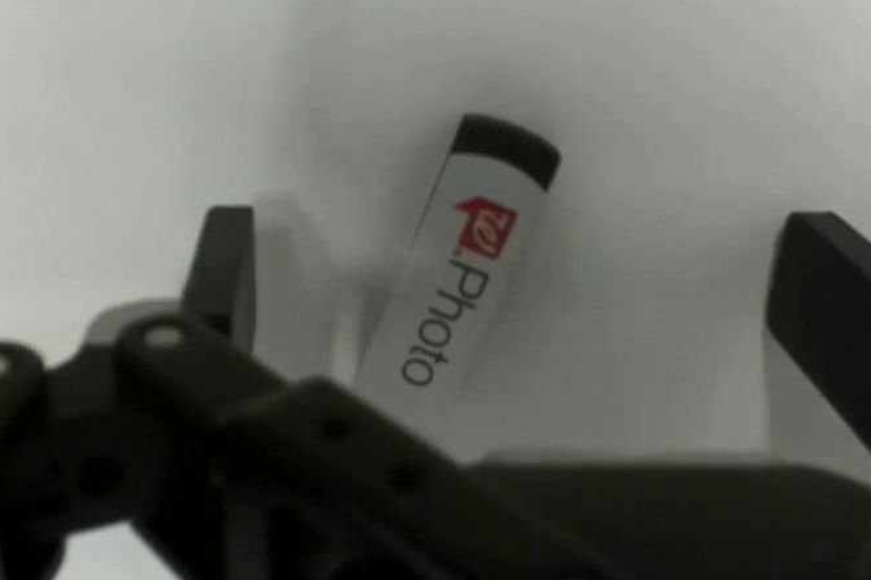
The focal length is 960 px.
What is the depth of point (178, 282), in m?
0.19
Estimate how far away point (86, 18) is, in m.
0.18
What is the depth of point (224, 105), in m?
0.18
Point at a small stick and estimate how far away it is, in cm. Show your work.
Position in the image: (455, 264)
Edges: (407, 254), (505, 295)
Size in the image = √((505 − 407)² + (295 − 254)²) = 106 px
True size ≈ 1.8 cm
Depth = focal length × true size / size in the image = 960 × 1.8 / 106 = 16.3 cm
